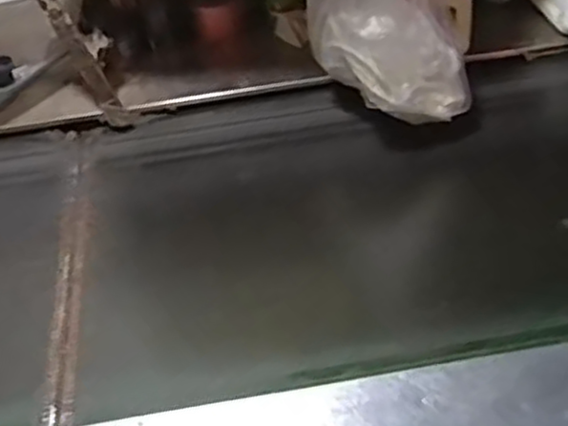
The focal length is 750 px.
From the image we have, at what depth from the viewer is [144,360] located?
85.9 cm

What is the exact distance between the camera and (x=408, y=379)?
72.0 cm

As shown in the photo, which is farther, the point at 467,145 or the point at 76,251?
the point at 467,145

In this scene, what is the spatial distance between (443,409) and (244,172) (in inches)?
18.30

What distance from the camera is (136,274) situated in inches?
35.93

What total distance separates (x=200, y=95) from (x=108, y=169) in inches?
6.66

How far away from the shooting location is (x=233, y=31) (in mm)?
1174

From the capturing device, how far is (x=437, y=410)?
702 millimetres

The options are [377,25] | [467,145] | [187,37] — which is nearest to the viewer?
[377,25]

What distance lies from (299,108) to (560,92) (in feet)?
1.265

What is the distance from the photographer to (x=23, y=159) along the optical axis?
1071 mm

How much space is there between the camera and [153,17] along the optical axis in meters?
1.113

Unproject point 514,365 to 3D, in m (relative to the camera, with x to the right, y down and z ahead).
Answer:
(0.217, 0.142, 0.724)

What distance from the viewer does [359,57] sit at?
866 mm

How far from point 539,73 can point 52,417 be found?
2.623 ft

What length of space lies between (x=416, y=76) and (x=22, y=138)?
56.5 cm

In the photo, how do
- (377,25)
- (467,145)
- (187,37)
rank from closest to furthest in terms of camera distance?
(377,25) < (467,145) < (187,37)

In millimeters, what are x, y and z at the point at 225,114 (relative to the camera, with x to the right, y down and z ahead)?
(-83, -142, 1072)

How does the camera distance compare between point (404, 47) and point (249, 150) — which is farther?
point (249, 150)

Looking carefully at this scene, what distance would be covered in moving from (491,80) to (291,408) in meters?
0.619

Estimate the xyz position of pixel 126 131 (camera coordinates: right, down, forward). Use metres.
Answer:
(-0.221, -0.115, 1.054)

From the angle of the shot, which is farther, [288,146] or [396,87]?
[288,146]

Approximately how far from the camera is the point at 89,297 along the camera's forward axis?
33.88 inches
